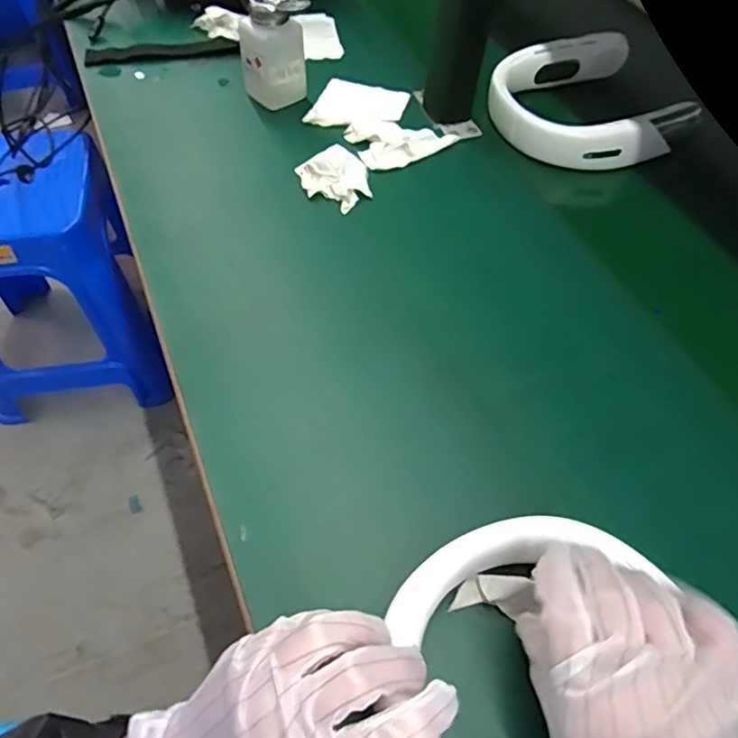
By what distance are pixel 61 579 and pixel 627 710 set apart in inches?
42.51

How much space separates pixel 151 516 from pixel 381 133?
0.876 meters

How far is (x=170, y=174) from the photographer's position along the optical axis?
589 millimetres

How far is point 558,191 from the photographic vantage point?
668mm

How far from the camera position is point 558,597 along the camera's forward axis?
272 mm

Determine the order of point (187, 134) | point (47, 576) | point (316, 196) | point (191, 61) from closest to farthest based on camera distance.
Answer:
point (316, 196), point (187, 134), point (191, 61), point (47, 576)

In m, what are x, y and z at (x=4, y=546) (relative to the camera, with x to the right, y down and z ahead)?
(-0.692, 0.336, 1.087)

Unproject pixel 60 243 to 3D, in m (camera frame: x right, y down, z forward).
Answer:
(-0.504, -0.206, 0.938)

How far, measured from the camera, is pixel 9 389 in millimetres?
1152

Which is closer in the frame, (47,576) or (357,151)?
(357,151)

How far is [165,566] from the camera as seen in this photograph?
108.0cm

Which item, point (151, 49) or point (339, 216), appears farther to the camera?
point (151, 49)

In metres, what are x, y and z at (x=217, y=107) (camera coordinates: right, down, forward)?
(-0.169, -0.292, 0.640)

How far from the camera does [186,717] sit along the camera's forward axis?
0.284m

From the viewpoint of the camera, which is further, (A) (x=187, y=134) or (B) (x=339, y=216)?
(A) (x=187, y=134)

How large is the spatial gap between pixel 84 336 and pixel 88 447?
35.7cm

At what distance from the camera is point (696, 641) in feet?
0.849

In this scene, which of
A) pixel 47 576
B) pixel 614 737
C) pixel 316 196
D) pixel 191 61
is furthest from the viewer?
pixel 47 576

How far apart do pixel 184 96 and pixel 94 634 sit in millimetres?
885

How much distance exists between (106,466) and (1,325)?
51.0cm

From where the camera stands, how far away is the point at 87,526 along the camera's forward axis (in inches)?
43.85

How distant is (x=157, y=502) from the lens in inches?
45.46

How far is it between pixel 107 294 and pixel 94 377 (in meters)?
0.230
